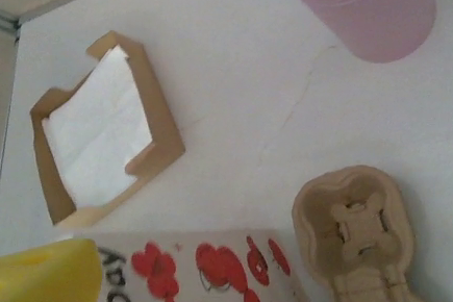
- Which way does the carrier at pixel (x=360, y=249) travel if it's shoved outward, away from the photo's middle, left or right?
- Right.
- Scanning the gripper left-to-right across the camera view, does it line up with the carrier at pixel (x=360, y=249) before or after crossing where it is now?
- After.
